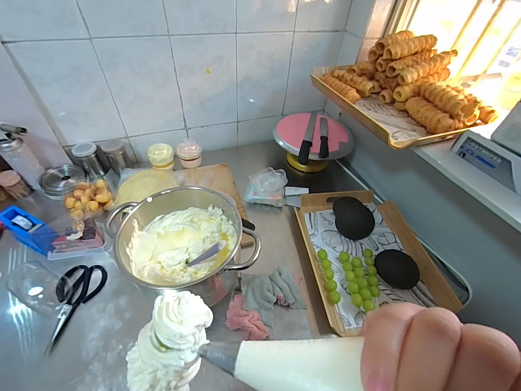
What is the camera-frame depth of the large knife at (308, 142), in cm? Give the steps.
Edges: (313, 112), (301, 164)
Actual span across the line of sight ≈ 19.3 cm
Span in the image = √((313 - 301)² + (164 - 112)²) = 53 px
Focal length ≈ 240 px
Depth = focal length · actual span / span in the image = 240 · 19.3 / 53 = 87.4 cm
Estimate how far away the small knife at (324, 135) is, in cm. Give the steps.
Edges: (323, 117), (323, 158)
Actual span across the line of sight ≈ 15.0 cm
Span in the image = 158 - 117 = 41 px
Depth = focal length · actual span / span in the image = 240 · 15.0 / 41 = 87.8 cm
